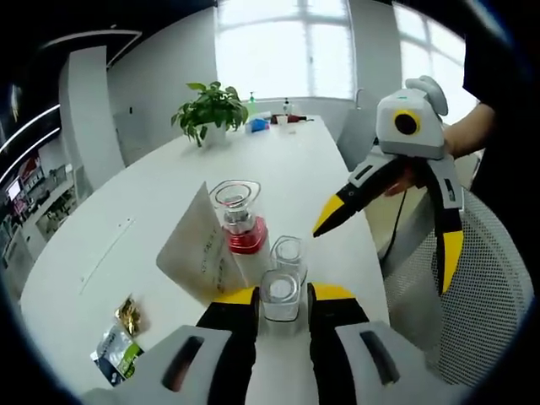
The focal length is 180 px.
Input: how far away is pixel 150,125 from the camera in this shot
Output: roughly 2313 millimeters
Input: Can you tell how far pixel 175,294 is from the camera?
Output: roughly 222 millimeters
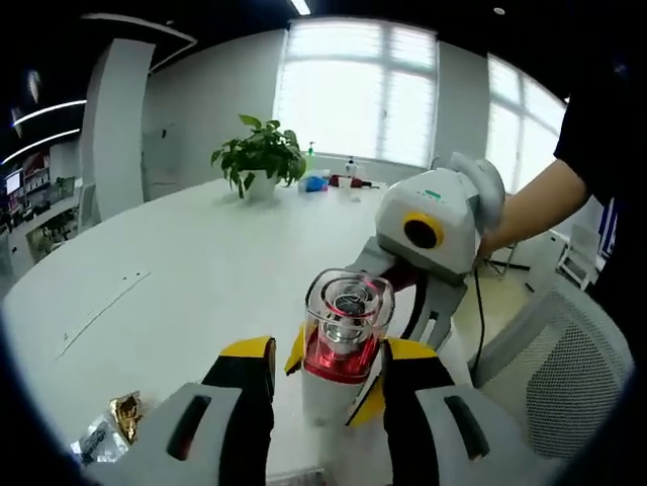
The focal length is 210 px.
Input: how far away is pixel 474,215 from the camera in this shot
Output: roughly 107 millimeters
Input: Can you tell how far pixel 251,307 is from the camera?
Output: roughly 301 millimeters
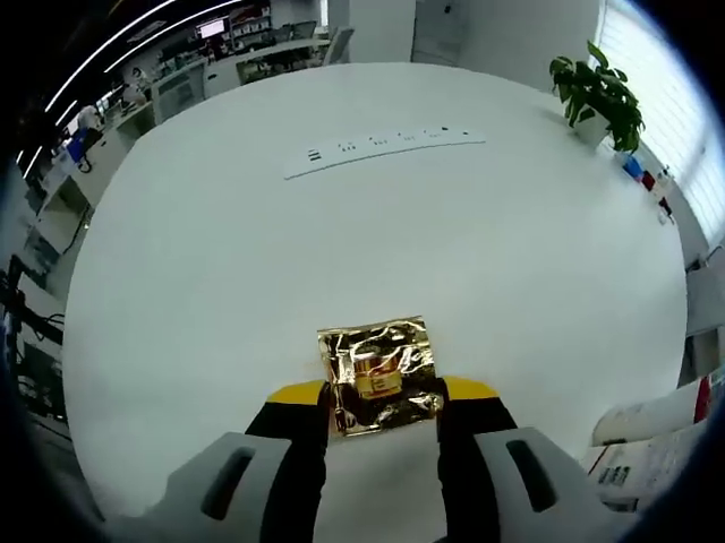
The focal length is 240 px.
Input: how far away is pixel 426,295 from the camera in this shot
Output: roughly 175 millimeters
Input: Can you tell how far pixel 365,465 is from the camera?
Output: roughly 115 millimeters
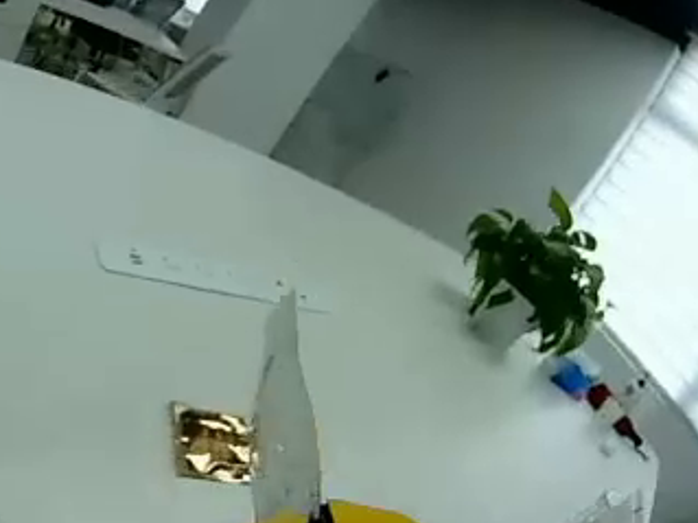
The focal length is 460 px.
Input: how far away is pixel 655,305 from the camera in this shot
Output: roughly 2042 millimeters
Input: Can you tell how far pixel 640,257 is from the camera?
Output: roughly 2143 millimeters
